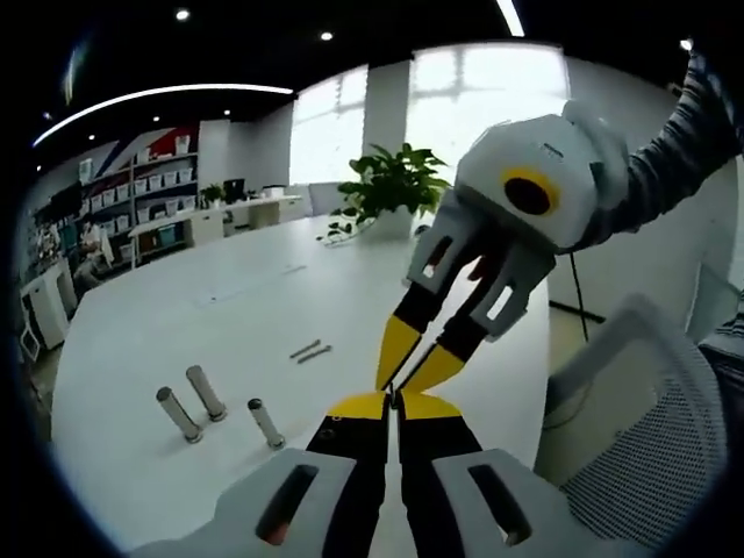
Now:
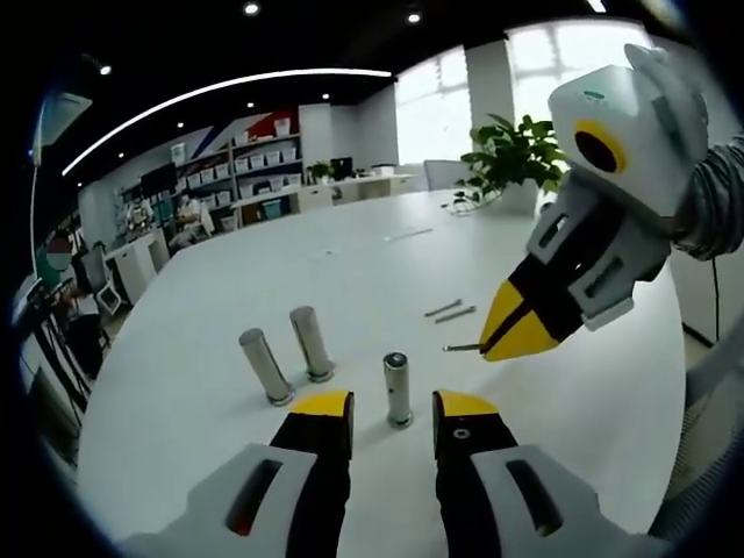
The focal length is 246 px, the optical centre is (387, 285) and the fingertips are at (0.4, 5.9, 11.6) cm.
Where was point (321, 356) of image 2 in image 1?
[214, 401]
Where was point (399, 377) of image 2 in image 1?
[259, 415]
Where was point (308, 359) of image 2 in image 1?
[206, 405]
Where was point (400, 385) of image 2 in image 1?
[263, 420]
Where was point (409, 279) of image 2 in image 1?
[280, 323]
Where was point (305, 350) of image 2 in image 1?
[202, 398]
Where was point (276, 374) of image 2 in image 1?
[186, 419]
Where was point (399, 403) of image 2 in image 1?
[268, 432]
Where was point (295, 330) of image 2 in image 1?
[192, 385]
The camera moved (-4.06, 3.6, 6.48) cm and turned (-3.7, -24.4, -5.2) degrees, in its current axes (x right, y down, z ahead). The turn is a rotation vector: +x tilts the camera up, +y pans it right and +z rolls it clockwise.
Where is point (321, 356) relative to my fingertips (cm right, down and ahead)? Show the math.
Same point in image 1: (214, 401)
Lens distortion: too large to triangulate
Estimated depth ≈ 18.7 cm
Right of the camera ≈ -5.3 cm
Down from the camera ≈ 5.7 cm
From the fingertips = (right, down, depth) − fingertips = (-5.3, 5.7, 18.7) − (0.4, 5.9, 11.6) = (-5.7, -0.2, 7.1) cm
If I closed now, would that point be between the fingertips? no
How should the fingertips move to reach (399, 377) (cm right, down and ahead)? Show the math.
Same point in image 1: (259, 415)
Lens distortion: too large to triangulate
Estimated depth ≈ 12.8 cm
Right of the camera ≈ 0.7 cm
Down from the camera ≈ 5.0 cm
From the fingertips = (right, down, depth) − fingertips = (0.7, 5.0, 12.8) − (0.4, 5.9, 11.6) = (0.3, -0.9, 1.2) cm
If I closed now, would that point be between the fingertips? maybe
